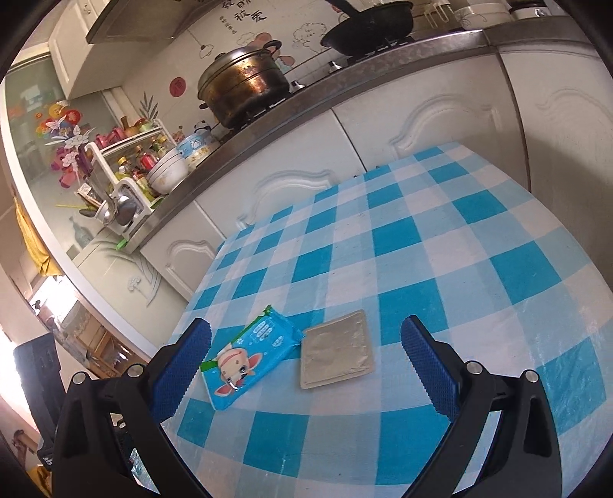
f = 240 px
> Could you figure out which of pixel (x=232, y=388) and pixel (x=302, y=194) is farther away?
pixel (x=302, y=194)
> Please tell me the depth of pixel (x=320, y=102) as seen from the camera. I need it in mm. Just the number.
369
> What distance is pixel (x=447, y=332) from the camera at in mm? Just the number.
146
